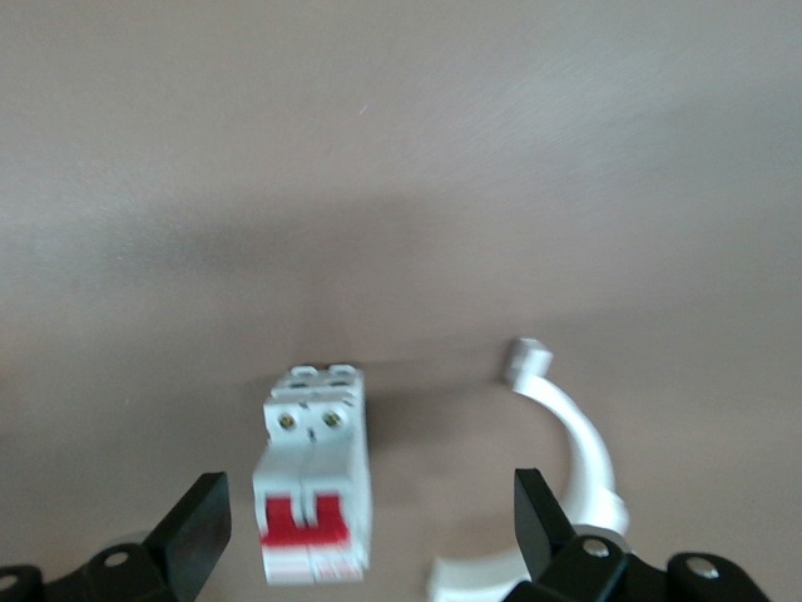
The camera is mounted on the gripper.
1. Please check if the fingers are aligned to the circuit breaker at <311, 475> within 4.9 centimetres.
yes
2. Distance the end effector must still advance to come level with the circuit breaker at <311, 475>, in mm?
Estimated 7 millimetres.
